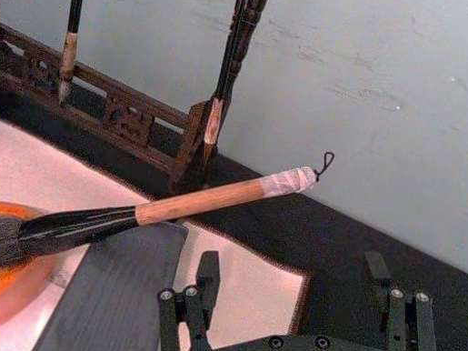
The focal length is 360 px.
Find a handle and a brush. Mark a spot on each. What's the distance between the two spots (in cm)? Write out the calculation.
Handle: at (296, 180), depth: about 22.1 cm
Brush: at (15, 242), depth: about 22.1 cm
Difference across the image: about 17.9 cm
Depth difference = 22.1 - 22.1 = 0.0 cm
Straight-line distance = sqrt(difference across the image^2 + depth difference^2) = sqrt(17.9^2 + 0.0^2) = 17.9 cm
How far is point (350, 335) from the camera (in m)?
0.30
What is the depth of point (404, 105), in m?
0.41
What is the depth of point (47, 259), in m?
0.25
